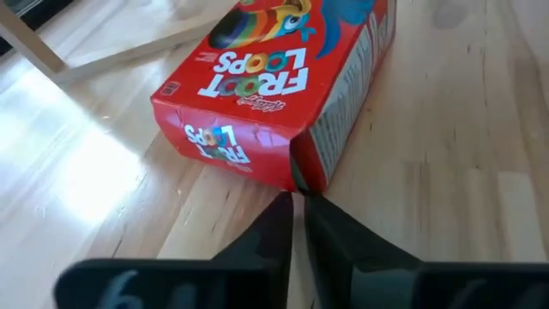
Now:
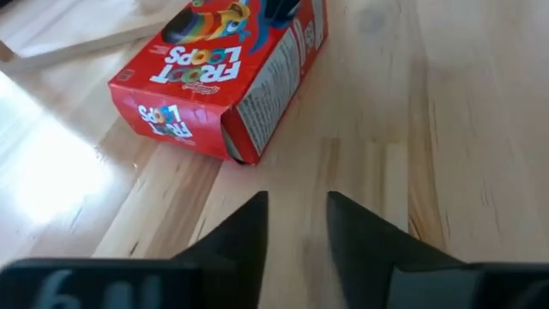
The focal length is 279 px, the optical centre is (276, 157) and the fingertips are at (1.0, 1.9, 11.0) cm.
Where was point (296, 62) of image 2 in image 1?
[369, 67]
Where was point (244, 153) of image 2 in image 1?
[311, 181]
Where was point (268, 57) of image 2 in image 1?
[345, 63]
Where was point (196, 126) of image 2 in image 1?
[256, 151]
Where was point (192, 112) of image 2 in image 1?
[252, 134]
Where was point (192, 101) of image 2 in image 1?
[252, 121]
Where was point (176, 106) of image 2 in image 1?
[231, 127]
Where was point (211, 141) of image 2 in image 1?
[275, 169]
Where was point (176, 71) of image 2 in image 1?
[228, 82]
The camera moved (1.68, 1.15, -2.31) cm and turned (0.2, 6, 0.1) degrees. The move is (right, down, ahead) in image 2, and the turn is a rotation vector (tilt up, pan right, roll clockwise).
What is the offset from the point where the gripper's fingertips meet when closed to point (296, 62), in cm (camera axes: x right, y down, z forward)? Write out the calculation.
Match in image 1: (369, 67)
Lens distortion: small
Corrected for the turn = (369, 67) rotated by (-0.2, -6, -0.1) degrees = (337, 70)
Parallax in x = 337 - 296 = 41 px
Pixels from centre = 337 - 276 = 61 px
Depth = (focal length · move right - pixels from centre · move ahead) / parallax = (279 · 1.68 - 61 · (-2.31)) / 41 = (468.72 - (-140.91)) / 41 = 609.63 / 41 = 14.9 cm
Right of the camera = (x - centre x) · depth / focal length = (296 - 276) · 14.9 / 279 = 1.1 cm
Down from the camera = (y - centre y) · depth / focal length = (62 - 157) · 14.9 / 279 = -5.1 cm
Offset = (right, down, depth) - fingertips = (1.1, -5.1, 14.9) - (1.0, 1.9, 11.0) = (0.1, -7.0, 3.9) cm
If I closed now, would that point be between the fingertips? no
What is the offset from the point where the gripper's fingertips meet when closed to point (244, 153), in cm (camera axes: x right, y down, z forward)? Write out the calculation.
Match in image 1: (311, 181)
Lens distortion: small
Corrected for the turn = (311, 181) rotated by (-0.2, -6, -0.1) degrees = (282, 182)
Parallax in x = 282 - 244 = 38 px
Pixels from centre = 282 - 276 = 6 px
Depth = (focal length · move right - pixels from centre · move ahead) / parallax = (279 · 1.68 - 6 · (-2.31)) / 38 = (468.72 - (-13.86)) / 38 = 482.58 / 38 = 12.7 cm
Right of the camera = (x - centre x) · depth / focal length = (244 - 276) · 12.7 / 279 = -1.5 cm
Down from the camera = (y - centre y) · depth / focal length = (153 - 157) · 12.7 / 279 = -0.2 cm
Offset = (right, down, depth) - fingertips = (-1.5, -0.2, 12.7) - (1.0, 1.9, 11.0) = (-2.5, -2.1, 1.7) cm
If I closed now, would that point be between the fingertips? no
